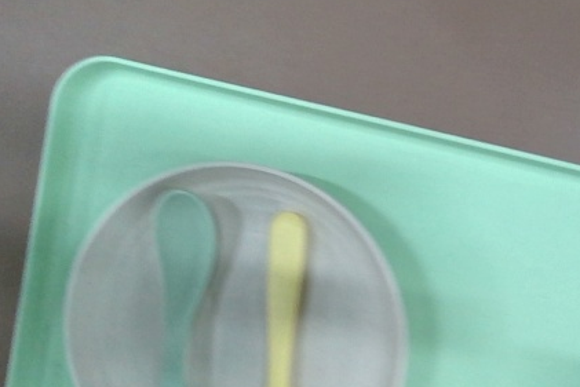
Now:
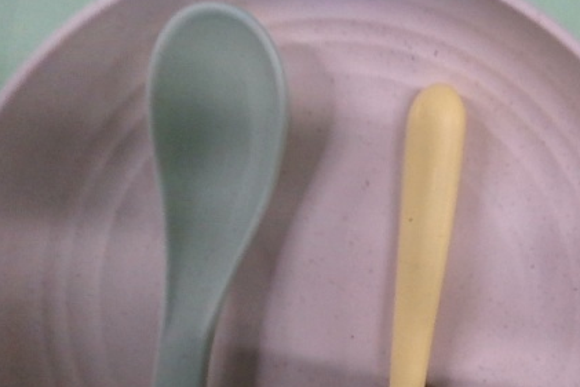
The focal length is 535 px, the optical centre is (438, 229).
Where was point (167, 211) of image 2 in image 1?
[163, 280]
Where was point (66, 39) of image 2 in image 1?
[117, 207]
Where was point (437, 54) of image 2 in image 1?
[286, 200]
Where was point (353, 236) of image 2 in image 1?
[254, 287]
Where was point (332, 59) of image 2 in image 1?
[239, 203]
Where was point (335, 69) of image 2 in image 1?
[241, 207]
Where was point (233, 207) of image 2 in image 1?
[193, 277]
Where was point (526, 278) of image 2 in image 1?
[341, 306]
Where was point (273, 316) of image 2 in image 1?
[218, 327]
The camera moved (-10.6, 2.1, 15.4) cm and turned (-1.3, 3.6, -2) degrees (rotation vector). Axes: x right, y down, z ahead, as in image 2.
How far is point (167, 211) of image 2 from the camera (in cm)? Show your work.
Match in image 1: (163, 280)
Lens distortion: small
Without the rotation = (163, 280) rotated by (1.3, -3.6, 2) degrees = (118, 259)
Disparity in x = 118 - 167 = -49 px
Pixels from centre = 118 - 438 = -320 px
Depth = (focal length * move right - pixels from centre * move ahead) / disparity = (535 * (-10.6) - (-320) * 15.4) / (-49) = (-5671 - (-4928)) / (-49) = -743 / (-49) = 15.2 cm
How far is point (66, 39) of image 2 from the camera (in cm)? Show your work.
Match in image 1: (117, 207)
Lens distortion: small
Without the rotation = (117, 207) rotated by (1.3, -3.6, 2) degrees = (70, 181)
Disparity in y = 181 - 39 = 142 px
Pixels from centre = 181 - 229 = -48 px
Depth = (focal length * move down - pixels from centre * move ahead) / disparity = (535 * 2.1 - (-48) * 15.4) / 142 = (1123.5 - (-739.2)) / 142 = 1862.7 / 142 = 13.1 cm
